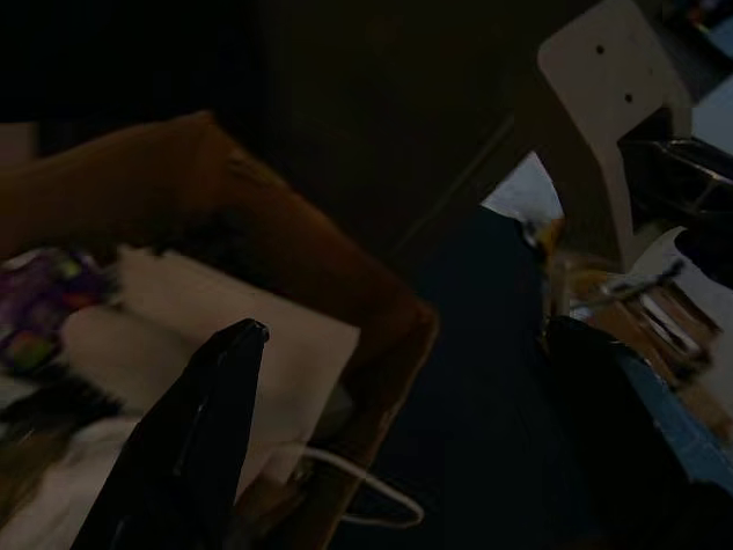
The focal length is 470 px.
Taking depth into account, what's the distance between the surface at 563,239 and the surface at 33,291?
Around 0.360 m, point to point.
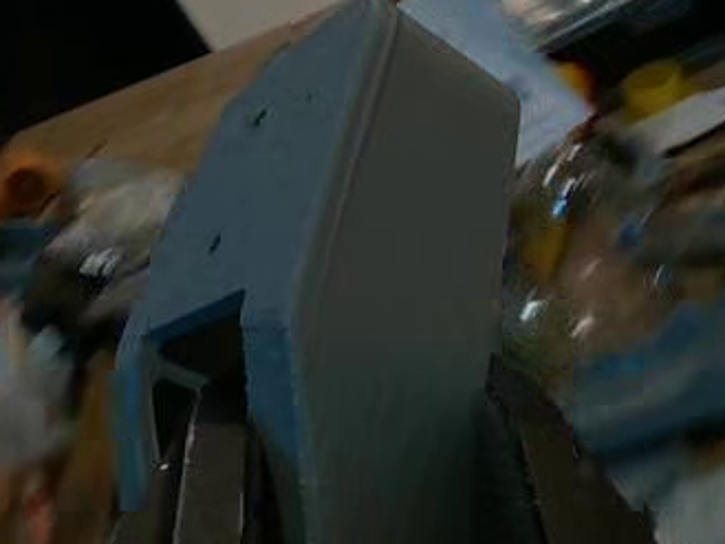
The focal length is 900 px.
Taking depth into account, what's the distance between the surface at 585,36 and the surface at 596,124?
Around 0.039 m, point to point.
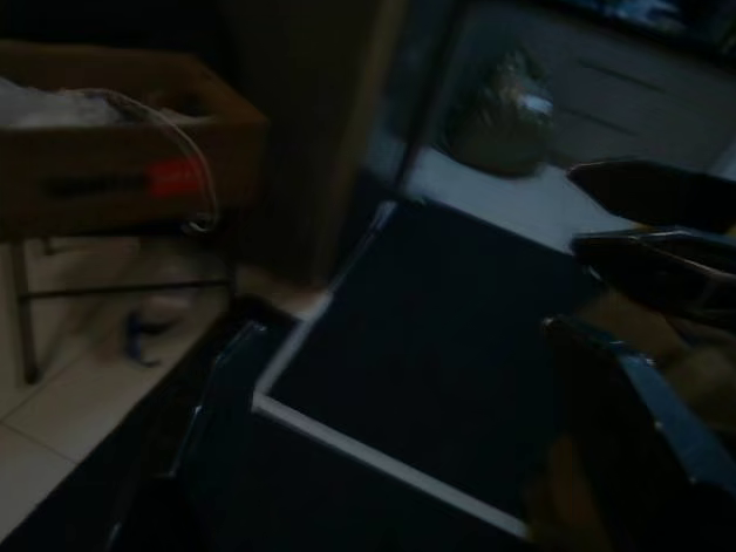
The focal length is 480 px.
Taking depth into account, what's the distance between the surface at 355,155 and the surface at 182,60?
Around 0.395 m, point to point.
